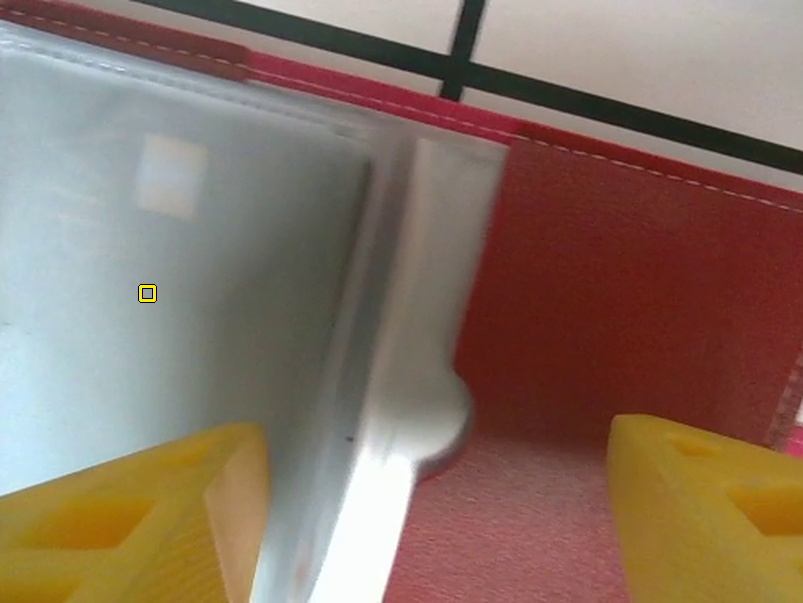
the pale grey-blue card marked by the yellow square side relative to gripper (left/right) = left
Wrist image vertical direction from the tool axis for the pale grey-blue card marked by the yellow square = up
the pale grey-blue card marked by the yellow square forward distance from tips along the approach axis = 0.012 meters
